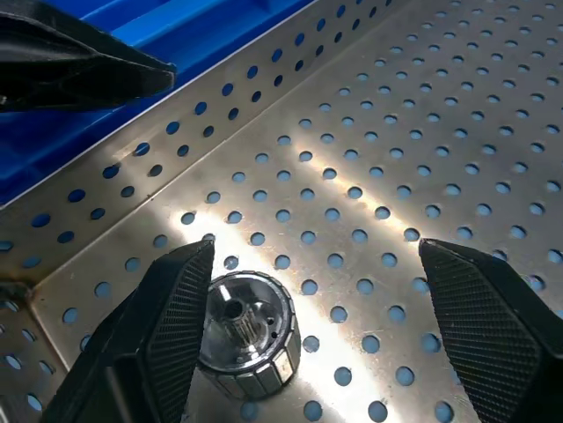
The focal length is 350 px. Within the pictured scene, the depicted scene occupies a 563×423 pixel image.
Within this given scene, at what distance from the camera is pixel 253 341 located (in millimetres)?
111

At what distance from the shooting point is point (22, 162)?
0.426 ft

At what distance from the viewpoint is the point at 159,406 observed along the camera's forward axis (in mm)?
63

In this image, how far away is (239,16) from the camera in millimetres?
159

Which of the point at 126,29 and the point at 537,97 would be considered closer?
the point at 126,29

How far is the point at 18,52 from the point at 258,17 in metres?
0.110

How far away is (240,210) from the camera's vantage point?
0.165 meters

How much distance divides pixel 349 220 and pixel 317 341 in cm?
5.5

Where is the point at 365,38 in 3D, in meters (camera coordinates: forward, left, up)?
(0.217, -0.056, 0.107)

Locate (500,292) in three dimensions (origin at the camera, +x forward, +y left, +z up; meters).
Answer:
(0.069, -0.045, -0.016)

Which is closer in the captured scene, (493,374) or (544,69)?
(493,374)

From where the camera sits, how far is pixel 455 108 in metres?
0.188

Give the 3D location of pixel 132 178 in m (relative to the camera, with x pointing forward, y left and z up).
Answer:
(0.153, 0.064, 0.014)

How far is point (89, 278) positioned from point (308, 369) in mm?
102

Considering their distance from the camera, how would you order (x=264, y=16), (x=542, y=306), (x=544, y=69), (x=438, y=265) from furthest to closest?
1. (x=544, y=69)
2. (x=264, y=16)
3. (x=438, y=265)
4. (x=542, y=306)

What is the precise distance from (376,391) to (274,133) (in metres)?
0.128

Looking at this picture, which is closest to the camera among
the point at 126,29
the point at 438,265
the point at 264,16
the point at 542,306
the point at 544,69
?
the point at 542,306

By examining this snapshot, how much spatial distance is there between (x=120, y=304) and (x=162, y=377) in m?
0.017

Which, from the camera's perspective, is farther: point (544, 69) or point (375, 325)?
point (544, 69)

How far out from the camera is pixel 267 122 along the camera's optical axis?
18.8 centimetres

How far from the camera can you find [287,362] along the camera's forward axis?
0.384ft

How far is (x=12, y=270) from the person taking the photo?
0.137m

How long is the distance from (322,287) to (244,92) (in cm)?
10.0
